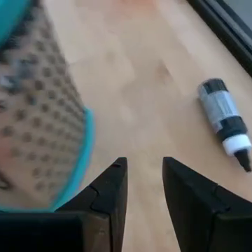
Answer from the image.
Find the left/right offset of the small dark-and-white bottle at (225,119) relative to the tips of the gripper.
1: left by 10.7 cm 2: right by 10.7 cm

2

would 40 cm of forward travel leave the gripper short of the small dark-and-white bottle at (225,119)
1: Yes 2: No

2

